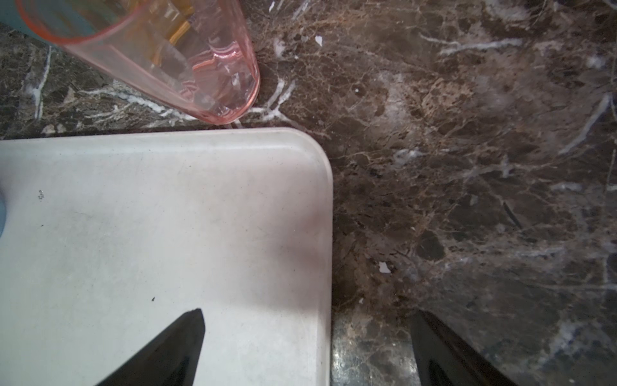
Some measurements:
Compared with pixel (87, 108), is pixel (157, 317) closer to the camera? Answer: yes
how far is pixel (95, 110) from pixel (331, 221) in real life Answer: 0.227 meters
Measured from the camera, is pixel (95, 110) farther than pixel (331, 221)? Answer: yes
